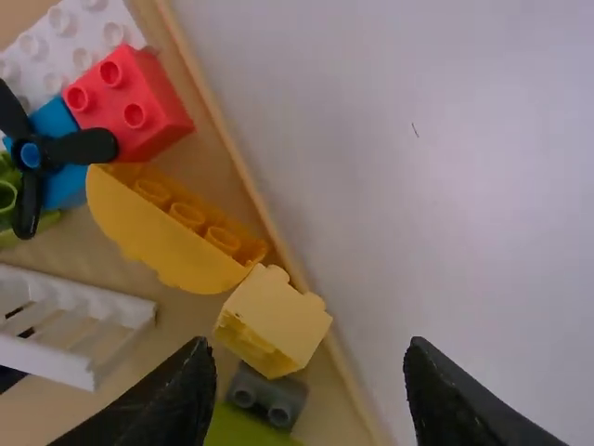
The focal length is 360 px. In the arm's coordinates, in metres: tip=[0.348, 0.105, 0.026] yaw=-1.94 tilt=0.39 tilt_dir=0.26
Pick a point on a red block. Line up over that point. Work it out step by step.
Red block: at (131, 103)
Spot straight below the gripper: (326, 316)
Offset right in the image ~ -0.067 m
Offset up in the image ~ 0.073 m
Image right, in the arm's axes = (cos(yaw), sin(yaw)) = (cos(-1.94), sin(-1.94)) = (-0.361, -0.933)
Image up, in the arm's axes = (-sin(yaw), cos(yaw)) = (0.933, -0.361)
Move = offset right * image right + offset up * image up = -0.067 * (-0.361, -0.933) + 0.073 * (0.933, -0.361) = (0.092, 0.036) m
Target = tip + move = (0.348, 0.105) + (0.092, 0.036) = (0.440, 0.141) m
Distance to move = sqrt(0.092**2 + 0.036**2) = 0.099 m
Lined up to begin with (within 0.02 m)? 0.099 >= 0.02, so no
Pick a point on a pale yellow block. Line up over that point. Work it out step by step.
Pale yellow block: at (277, 321)
Spot straight below the gripper: (326, 316)
Offset right in the image ~ -0.015 m
Offset up in the image ~ 0.001 m
Image right, in the arm's axes = (cos(yaw), sin(yaw)) = (cos(-1.94), sin(-1.94)) = (-0.361, -0.933)
Image up, in the arm's axes = (-sin(yaw), cos(yaw)) = (0.933, -0.361)
Move = offset right * image right + offset up * image up = -0.015 * (-0.361, -0.933) + 0.001 * (0.933, -0.361) = (0.006, 0.014) m
Target = tip + move = (0.348, 0.105) + (0.006, 0.014) = (0.354, 0.119) m
Distance to move = sqrt(0.006**2 + 0.014**2) = 0.015 m
Lined up to begin with (within 0.02 m)? 0.015 < 0.02, so yes
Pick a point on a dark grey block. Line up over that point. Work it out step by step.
Dark grey block: at (266, 395)
Spot straight below the gripper: (326, 316)
Offset right in the image ~ -0.026 m
Offset up in the image ~ -0.038 m
Image right, in the arm's axes = (cos(yaw), sin(yaw)) = (cos(-1.94), sin(-1.94)) = (-0.361, -0.933)
Image up, in the arm's axes = (-sin(yaw), cos(yaw)) = (0.933, -0.361)
Move = offset right * image right + offset up * image up = -0.026 * (-0.361, -0.933) + (-0.038) * (0.933, -0.361) = (-0.026, 0.038) m
Target = tip + move = (0.348, 0.105) + (-0.026, 0.038) = (0.322, 0.143) m
Distance to move = sqrt((-0.026)**2 + 0.038**2) = 0.046 m
Lined up to begin with (within 0.02 m)? 0.046 >= 0.02, so no
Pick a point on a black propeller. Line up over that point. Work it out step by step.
Black propeller: at (70, 150)
Spot straight below the gripper: (326, 316)
Offset right in the image ~ -0.091 m
Offset up in the image ~ 0.057 m
Image right, in the arm's axes = (cos(yaw), sin(yaw)) = (cos(-1.94), sin(-1.94)) = (-0.361, -0.933)
Image up, in the arm's axes = (-sin(yaw), cos(yaw)) = (0.933, -0.361)
Move = offset right * image right + offset up * image up = -0.091 * (-0.361, -0.933) + 0.057 * (0.933, -0.361) = (0.086, 0.064) m
Target = tip + move = (0.348, 0.105) + (0.086, 0.064) = (0.434, 0.169) m
Distance to move = sqrt(0.086**2 + 0.064**2) = 0.107 m
Lined up to begin with (within 0.02 m)? 0.107 >= 0.02, so no
